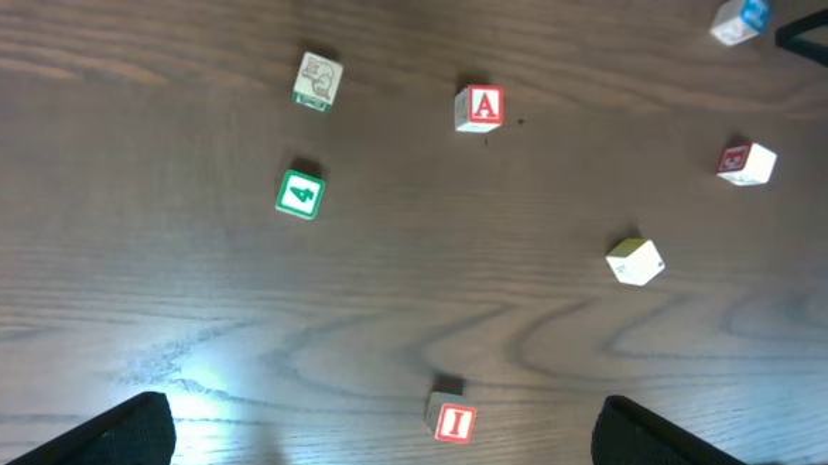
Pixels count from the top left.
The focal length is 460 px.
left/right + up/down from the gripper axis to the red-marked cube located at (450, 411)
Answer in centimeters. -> 5.8 to the right and 20.6 down
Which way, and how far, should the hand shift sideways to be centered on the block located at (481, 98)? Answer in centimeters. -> 8.1 to the right
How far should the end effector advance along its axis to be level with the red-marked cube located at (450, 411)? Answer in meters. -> 0.208
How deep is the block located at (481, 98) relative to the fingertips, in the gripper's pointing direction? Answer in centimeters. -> 31.1
